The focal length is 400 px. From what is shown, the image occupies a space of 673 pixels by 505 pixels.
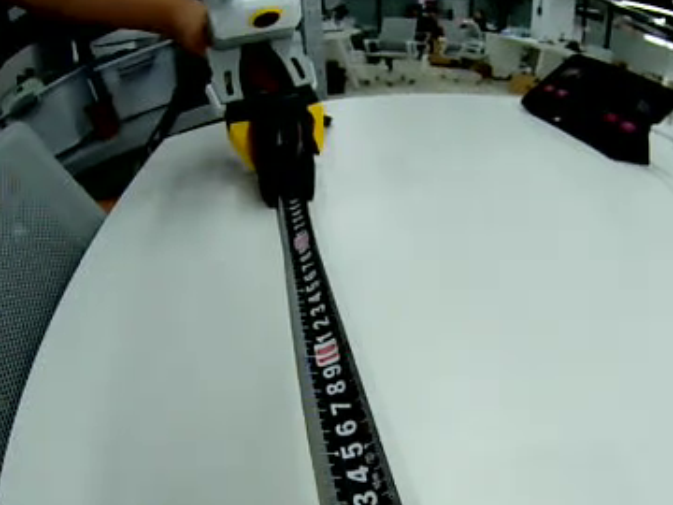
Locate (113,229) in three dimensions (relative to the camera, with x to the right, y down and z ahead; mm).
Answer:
(-210, -33, 334)

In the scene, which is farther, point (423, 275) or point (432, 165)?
point (432, 165)

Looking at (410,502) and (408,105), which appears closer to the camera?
(410,502)

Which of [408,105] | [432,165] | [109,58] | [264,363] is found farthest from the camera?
[109,58]

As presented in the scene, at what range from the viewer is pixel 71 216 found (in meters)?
0.336

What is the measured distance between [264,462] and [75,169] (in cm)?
126.2

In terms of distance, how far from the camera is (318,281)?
0.208 meters

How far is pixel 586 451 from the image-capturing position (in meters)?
0.120

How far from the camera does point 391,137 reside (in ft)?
1.354

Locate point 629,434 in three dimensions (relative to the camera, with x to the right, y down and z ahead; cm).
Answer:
(12.6, 7.2, 12.2)

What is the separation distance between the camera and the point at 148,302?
0.222m

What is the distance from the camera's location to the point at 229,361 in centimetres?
17.7

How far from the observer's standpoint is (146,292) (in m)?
0.231

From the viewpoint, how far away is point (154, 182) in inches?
16.46

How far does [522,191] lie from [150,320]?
11.37 inches

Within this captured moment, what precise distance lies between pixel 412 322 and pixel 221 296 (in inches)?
4.20

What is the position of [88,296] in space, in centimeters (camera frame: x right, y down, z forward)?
(-17.7, 2.0, 24.3)

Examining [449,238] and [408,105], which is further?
[408,105]

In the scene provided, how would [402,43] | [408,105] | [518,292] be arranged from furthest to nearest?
[402,43], [408,105], [518,292]

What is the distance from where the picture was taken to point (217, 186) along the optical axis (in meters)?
0.367

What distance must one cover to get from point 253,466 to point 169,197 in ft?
1.001

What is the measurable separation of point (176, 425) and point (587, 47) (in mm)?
5375

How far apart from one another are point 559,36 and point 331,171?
5.163 m
